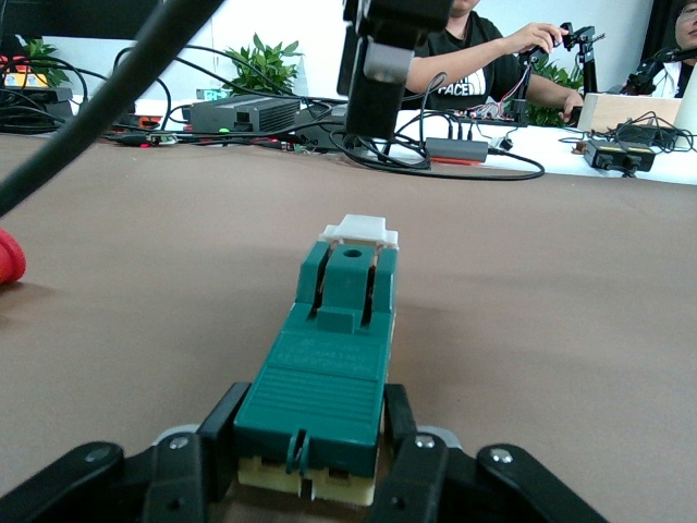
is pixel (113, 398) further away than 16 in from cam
No
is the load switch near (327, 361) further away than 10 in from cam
No
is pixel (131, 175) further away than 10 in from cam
Yes
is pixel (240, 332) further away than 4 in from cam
Yes
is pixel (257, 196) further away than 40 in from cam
No
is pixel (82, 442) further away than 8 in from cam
No
